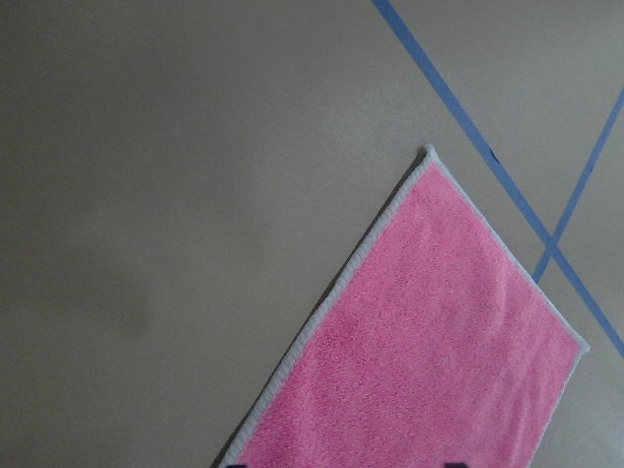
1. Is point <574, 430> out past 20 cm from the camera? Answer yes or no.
yes
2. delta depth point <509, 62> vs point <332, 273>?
6.3 cm
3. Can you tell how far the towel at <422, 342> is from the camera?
29.1 cm
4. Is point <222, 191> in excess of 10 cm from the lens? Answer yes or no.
yes
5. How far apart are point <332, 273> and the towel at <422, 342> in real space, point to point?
8.2 cm
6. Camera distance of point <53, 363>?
18.9 cm
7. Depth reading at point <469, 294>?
30.8 cm
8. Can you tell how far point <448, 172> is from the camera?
29.5 cm
